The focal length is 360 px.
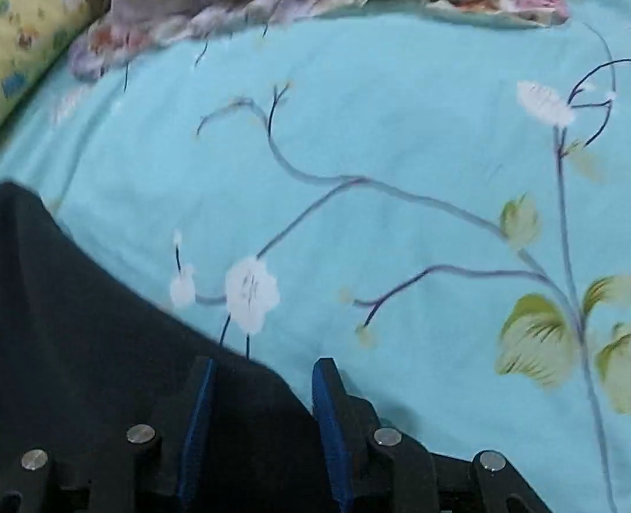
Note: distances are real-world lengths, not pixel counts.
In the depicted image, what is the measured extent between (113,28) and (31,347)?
379 mm

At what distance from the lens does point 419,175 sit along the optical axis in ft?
0.484

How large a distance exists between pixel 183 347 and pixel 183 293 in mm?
41

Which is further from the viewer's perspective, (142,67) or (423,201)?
(142,67)

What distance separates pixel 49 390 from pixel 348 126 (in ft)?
0.625

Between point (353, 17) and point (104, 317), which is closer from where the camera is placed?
point (104, 317)

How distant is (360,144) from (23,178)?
0.334m

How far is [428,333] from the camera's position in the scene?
0.398ft

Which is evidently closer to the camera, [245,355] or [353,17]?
[245,355]

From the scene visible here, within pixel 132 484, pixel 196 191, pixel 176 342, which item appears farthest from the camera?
pixel 196 191

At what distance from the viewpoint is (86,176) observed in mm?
230

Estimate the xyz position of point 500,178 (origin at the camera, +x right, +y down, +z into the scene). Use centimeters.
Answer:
(7.9, -3.3, 13.6)

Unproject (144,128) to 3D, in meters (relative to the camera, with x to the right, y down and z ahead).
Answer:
(-0.120, -0.095, 0.228)

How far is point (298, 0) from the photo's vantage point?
0.229 metres

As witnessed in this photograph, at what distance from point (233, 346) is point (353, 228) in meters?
0.069

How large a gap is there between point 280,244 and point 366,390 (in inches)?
2.79

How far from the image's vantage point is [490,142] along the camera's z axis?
0.470ft

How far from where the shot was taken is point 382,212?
146mm

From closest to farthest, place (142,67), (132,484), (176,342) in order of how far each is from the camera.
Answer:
1. (132,484)
2. (176,342)
3. (142,67)

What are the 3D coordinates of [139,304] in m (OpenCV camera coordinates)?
(-0.073, 0.020, 0.137)

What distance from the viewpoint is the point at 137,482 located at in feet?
0.182

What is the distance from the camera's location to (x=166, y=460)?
0.212 feet

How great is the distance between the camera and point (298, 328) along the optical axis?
136 mm
